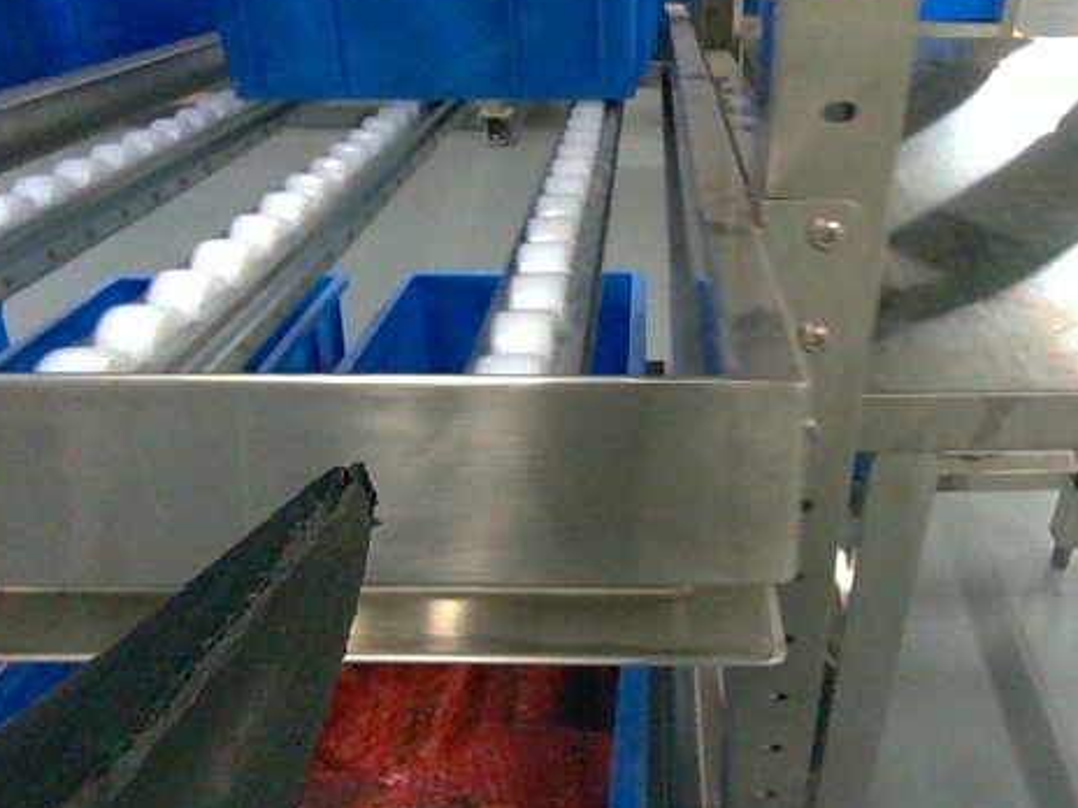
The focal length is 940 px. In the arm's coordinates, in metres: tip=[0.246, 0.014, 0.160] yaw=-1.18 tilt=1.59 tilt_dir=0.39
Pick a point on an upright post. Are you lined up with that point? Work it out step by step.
Upright post: pixel (851, 54)
Going straight down, the gripper lands: below the picture
Error right in the picture: about 0.055 m
Error up in the picture: about 0.242 m
Picture right, in the arm's axes = (cos(yaw), sin(yaw)) = (cos(-1.18), sin(-1.18)) = (0.381, -0.925)
Picture up, in the arm's axes = (-sin(yaw), cos(yaw)) = (0.925, 0.381)
Move = error right * picture right + error up * picture up = 0.055 * (0.381, -0.925) + 0.242 * (0.925, 0.381) = (0.245, 0.041) m
Target = tip + move = (0.246, 0.014) + (0.245, 0.041) = (0.491, 0.055) m
Distance to move = sqrt(0.245^2 + 0.041^2) = 0.248 m
Lined up (within 0.02 m)? 0.248 >= 0.02, so no
